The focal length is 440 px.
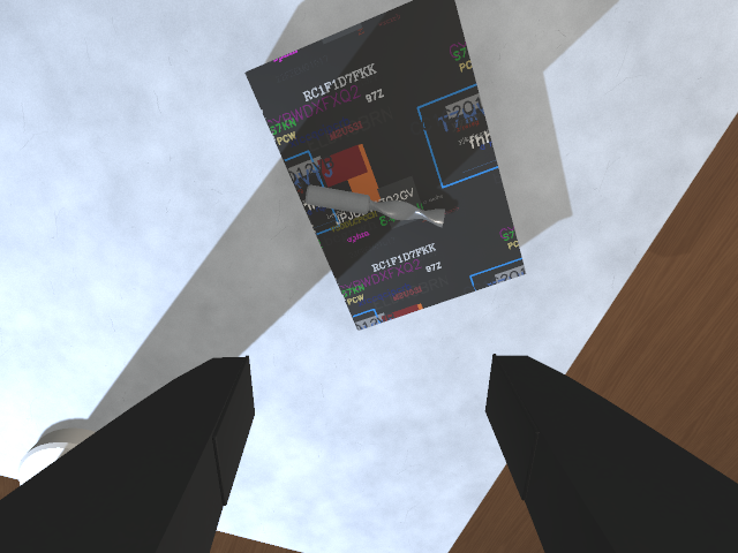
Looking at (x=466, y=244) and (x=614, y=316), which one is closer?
(x=466, y=244)

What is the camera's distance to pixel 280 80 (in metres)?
0.250

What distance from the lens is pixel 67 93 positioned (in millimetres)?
282

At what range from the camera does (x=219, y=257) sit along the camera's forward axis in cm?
32.5

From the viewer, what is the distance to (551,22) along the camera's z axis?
271 mm

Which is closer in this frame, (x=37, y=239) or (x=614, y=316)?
(x=37, y=239)

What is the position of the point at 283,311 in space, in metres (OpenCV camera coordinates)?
(-0.066, 0.027, 0.342)

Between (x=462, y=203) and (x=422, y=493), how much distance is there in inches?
11.17

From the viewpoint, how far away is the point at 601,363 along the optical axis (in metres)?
1.161

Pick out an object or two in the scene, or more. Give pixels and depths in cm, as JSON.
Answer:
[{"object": "book", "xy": [394, 143], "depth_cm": 26.4}]

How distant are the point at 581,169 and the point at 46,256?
1.264 ft

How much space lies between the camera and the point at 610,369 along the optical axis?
3.834 feet

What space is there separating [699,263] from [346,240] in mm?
1116

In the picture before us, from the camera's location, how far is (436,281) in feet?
0.976

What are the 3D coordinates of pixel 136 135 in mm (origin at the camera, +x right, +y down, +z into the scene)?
(-153, -93, 292)

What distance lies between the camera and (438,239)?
0.940 feet

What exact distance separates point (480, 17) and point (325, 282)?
20.1cm

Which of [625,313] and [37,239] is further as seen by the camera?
[625,313]
